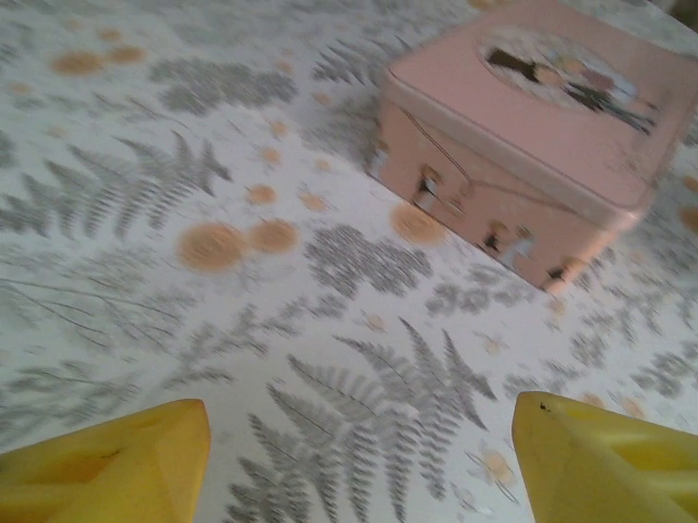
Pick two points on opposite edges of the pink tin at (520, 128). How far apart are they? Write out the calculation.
True size ~ 17.4 cm
Opposite edges: (391, 66), (653, 193)
Size in the image = sqrt((653 - 391)**2 + (193 - 66)**2) = 291 px
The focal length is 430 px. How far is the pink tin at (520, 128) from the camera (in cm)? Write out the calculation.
Distance = focal length * true size / size in the image = 430 * 17.4 / 291 = 25.7 cm
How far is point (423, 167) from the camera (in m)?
0.30
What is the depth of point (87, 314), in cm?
23.5
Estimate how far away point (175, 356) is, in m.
0.23
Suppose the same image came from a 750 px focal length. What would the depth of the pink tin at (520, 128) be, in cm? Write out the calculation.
Distance = focal length * true size / size in the image = 750 * 17.4 / 291 = 44.8 cm
